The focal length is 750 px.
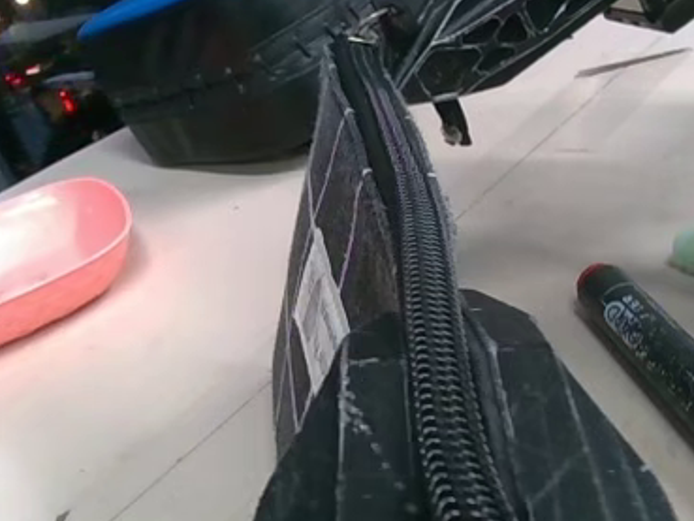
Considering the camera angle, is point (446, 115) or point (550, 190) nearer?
point (446, 115)

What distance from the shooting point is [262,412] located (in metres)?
0.26

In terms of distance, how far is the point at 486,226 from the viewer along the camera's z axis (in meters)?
0.33

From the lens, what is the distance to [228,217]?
43.1 centimetres

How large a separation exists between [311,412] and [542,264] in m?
0.24

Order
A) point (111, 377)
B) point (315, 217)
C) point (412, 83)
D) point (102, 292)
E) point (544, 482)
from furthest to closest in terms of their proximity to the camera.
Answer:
point (102, 292) → point (111, 377) → point (412, 83) → point (315, 217) → point (544, 482)

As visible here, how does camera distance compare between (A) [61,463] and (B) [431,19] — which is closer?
(B) [431,19]

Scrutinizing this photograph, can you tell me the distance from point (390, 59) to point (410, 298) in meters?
0.13

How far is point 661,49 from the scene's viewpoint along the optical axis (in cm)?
46.3

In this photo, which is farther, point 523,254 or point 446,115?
point 523,254

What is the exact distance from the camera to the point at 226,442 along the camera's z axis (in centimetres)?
25.6

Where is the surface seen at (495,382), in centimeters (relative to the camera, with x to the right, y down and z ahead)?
(1.4, 1.2, 6.9)

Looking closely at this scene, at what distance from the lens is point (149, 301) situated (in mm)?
368

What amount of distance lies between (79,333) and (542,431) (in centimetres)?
33.1

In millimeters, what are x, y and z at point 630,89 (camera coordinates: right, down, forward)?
(162, -97, 424)

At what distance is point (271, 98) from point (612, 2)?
25.2 cm

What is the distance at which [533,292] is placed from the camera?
0.28m

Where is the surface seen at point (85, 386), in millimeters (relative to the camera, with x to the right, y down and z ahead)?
(-112, 54, 315)

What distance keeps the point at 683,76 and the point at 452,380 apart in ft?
1.35

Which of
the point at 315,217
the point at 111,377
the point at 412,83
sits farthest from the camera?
the point at 111,377

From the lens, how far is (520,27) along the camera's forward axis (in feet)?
0.65

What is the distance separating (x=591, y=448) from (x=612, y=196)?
0.925ft

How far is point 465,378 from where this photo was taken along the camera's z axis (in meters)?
0.07
